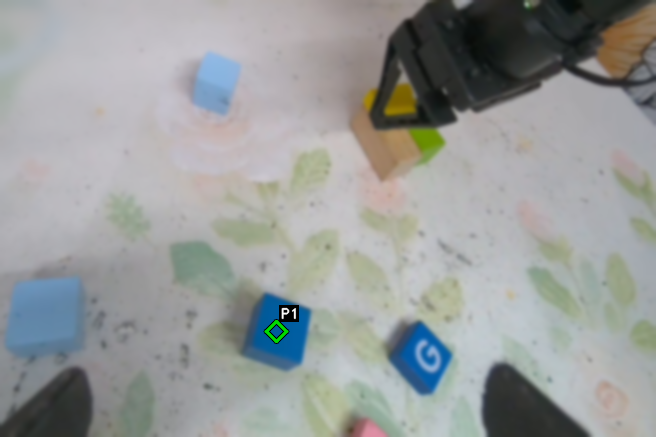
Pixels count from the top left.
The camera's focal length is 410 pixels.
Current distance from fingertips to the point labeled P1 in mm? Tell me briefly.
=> The point labeled P1 is 142 mm away.
